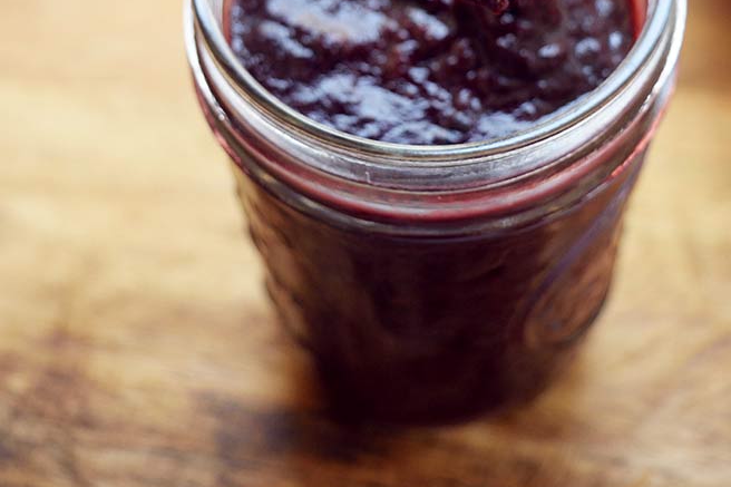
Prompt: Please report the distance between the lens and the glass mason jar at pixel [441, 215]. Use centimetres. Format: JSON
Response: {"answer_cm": 27.1}

